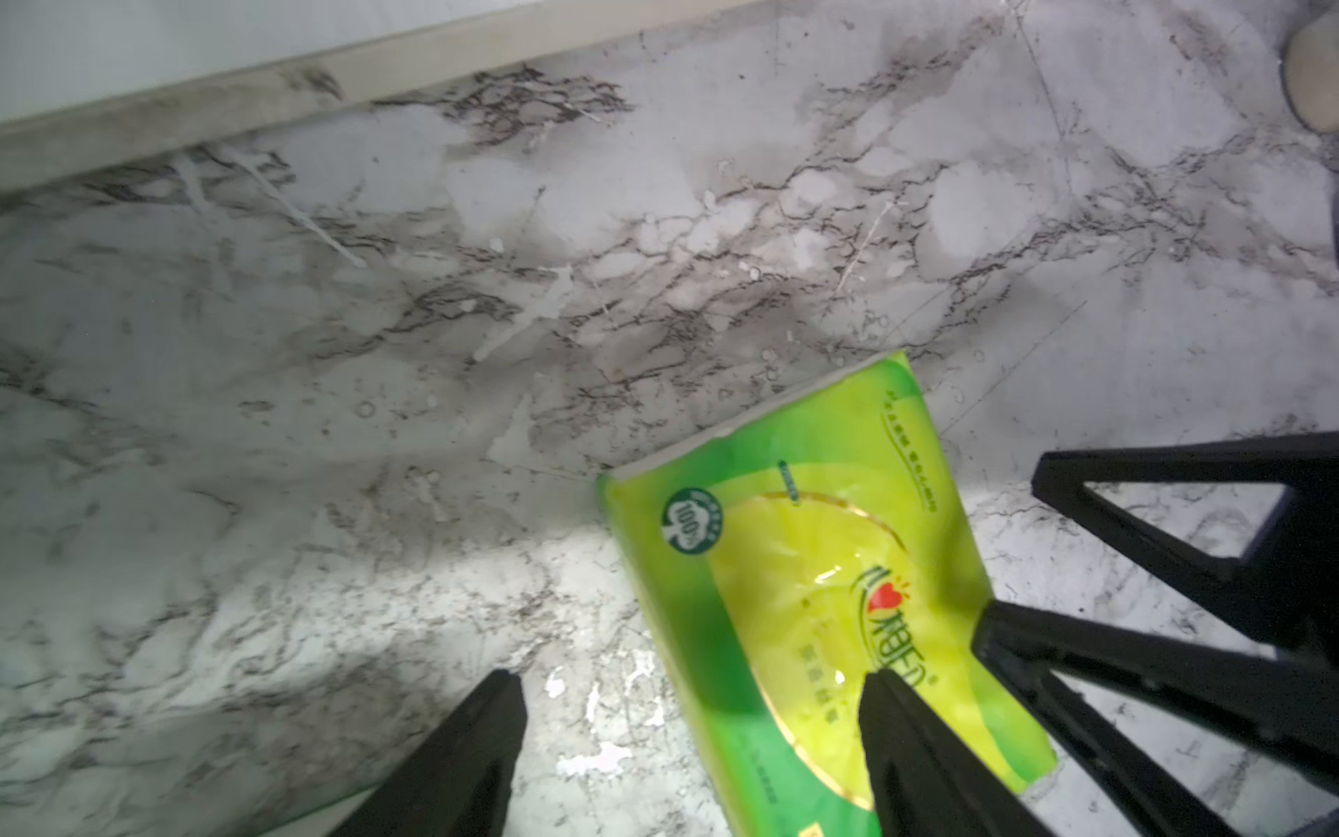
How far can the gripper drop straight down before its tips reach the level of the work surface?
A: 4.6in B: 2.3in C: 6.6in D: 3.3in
D
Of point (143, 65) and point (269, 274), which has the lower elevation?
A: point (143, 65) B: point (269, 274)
B
